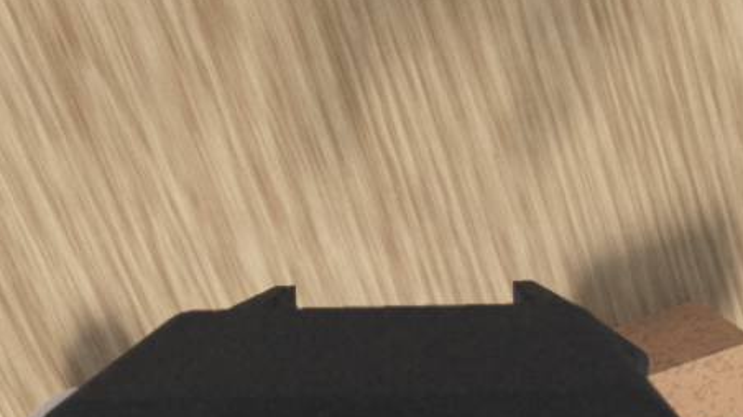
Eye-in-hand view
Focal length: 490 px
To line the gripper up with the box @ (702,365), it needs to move 101 mm to the right.
